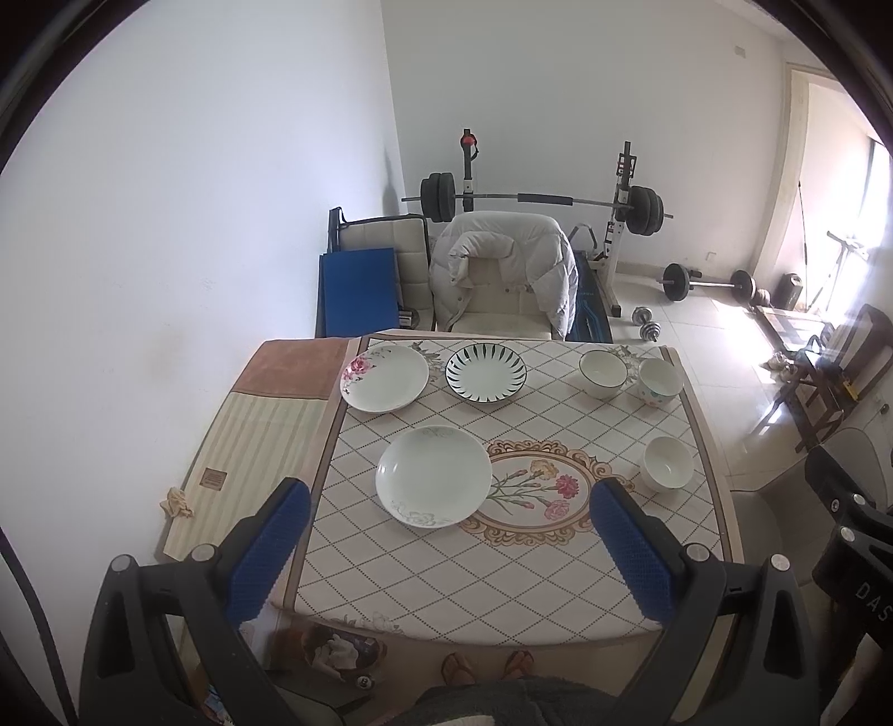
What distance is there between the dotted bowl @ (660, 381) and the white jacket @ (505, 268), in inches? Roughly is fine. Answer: 31 in.
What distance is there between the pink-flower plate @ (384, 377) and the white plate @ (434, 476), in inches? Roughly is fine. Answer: 11 in.
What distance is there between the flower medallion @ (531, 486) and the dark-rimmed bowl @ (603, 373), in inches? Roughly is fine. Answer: 13 in.
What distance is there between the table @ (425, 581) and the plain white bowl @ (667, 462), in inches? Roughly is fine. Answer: 20 in.
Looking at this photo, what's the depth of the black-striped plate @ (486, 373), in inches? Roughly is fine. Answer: 31 in.
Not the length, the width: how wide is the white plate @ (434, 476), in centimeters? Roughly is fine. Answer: 22 cm.
